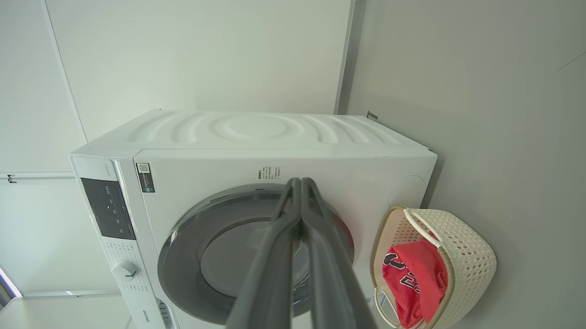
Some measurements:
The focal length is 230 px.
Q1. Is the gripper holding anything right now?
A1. No, it doesn't appear to be.

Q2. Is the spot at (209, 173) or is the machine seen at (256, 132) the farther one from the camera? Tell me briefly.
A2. Farther: the machine seen at (256, 132)

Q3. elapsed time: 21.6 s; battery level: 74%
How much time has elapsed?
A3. 21.6 s

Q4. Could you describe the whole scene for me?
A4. The view is turned on its side and shows a white front-loading machine with a dark round door, a control panel and a knob. A cream-coloured perforated basket with a red garment in it sits on the grey floor near the machine. Grey gripper fingers reach into the middle of the view, and there are pale walls behind.

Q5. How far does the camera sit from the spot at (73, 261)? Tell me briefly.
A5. About 121.7 cm.

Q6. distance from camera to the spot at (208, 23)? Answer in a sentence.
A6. I'd say 84.0 cm.

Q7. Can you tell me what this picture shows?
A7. A robot gripper in front of a white front-loading washing machine, with a basket holding a red garment beside it.

